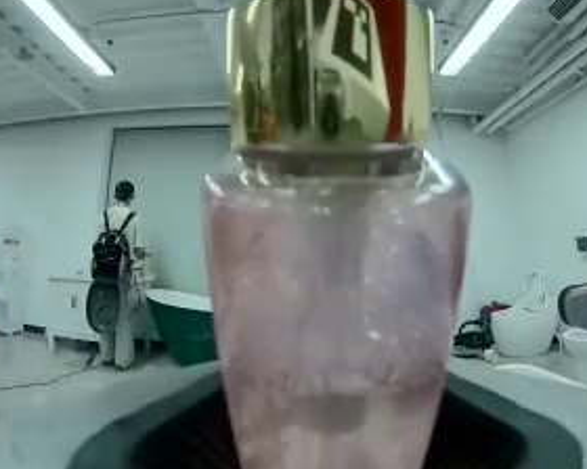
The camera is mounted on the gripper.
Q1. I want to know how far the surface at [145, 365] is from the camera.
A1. approximately 9.4 ft

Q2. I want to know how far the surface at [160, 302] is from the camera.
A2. approximately 9.1 ft

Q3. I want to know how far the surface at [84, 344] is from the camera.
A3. approximately 10.8 ft

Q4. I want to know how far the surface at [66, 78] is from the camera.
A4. approximately 9.6 ft

